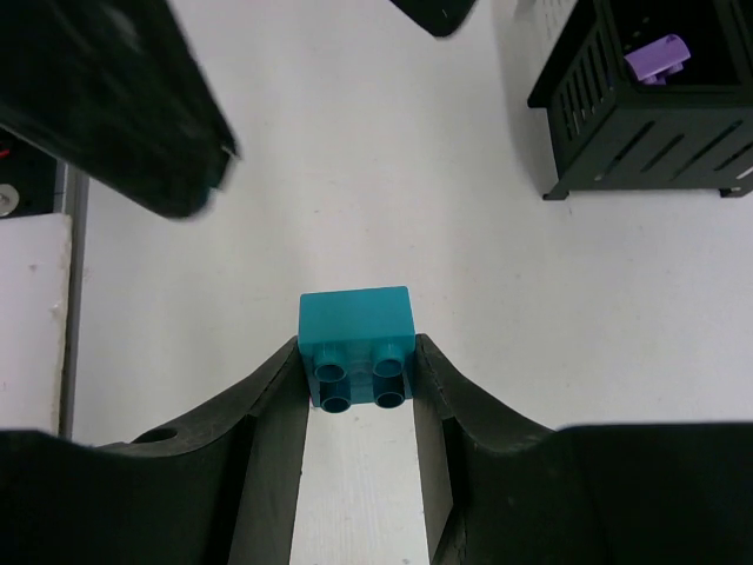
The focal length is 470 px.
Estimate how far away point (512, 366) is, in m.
0.37
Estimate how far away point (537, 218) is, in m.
0.41
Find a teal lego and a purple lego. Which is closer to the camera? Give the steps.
Teal lego: at (357, 334), depth: about 12.7 cm
Purple lego: at (660, 59), depth: about 29.2 cm
Comparison: 12.7 < 29.2
Closer: teal lego
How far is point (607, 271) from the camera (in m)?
0.40
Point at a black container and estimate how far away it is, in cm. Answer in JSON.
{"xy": [624, 134], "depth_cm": 32.2}
